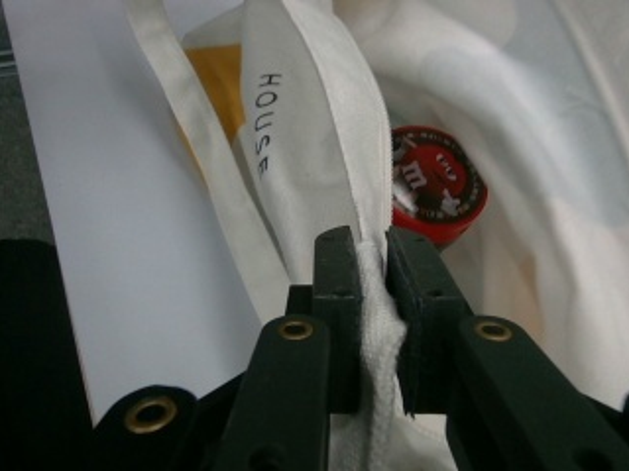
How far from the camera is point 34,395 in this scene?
0.299 meters

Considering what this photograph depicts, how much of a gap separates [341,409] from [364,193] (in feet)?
0.194

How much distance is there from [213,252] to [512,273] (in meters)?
0.174

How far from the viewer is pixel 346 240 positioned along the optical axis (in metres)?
0.101

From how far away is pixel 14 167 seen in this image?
97.6 cm

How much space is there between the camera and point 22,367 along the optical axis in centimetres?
30.4

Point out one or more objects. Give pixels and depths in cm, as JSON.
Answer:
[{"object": "red pack", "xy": [439, 185], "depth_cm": 21.0}]

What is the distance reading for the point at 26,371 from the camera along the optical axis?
0.997 ft

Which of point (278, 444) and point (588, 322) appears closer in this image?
point (278, 444)

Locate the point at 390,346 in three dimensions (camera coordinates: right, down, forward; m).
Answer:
(0.015, 0.021, 0.082)

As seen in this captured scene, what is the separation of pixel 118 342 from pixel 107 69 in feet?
0.656

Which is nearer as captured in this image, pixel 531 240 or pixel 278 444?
pixel 278 444

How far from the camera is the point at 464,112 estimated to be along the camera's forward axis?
9.51 inches

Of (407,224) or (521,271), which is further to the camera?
(521,271)

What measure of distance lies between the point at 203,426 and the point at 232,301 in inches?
7.49

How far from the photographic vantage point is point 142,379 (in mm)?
223

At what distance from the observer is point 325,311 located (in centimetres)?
7.9

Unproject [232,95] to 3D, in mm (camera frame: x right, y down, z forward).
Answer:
(-49, -86, 263)
